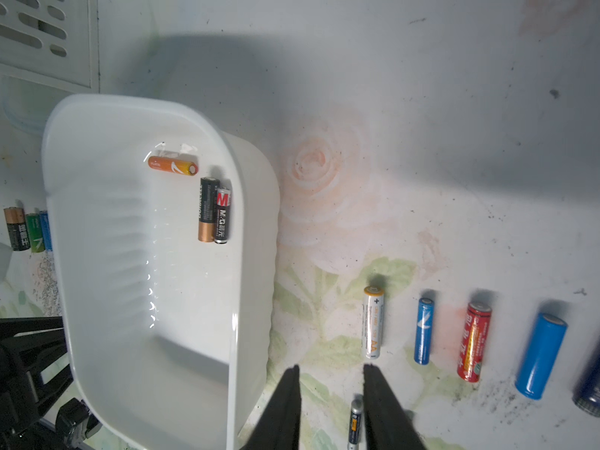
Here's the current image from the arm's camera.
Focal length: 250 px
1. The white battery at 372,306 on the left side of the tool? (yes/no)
No.
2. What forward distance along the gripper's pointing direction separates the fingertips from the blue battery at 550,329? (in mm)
46
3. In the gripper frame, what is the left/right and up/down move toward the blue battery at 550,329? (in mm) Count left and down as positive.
-131, 25
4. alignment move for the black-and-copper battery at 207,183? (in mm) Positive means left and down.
93, -31
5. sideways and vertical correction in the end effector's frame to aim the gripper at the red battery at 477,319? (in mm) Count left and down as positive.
-95, 29
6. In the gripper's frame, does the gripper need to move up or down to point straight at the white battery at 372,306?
down
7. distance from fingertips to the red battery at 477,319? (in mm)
114
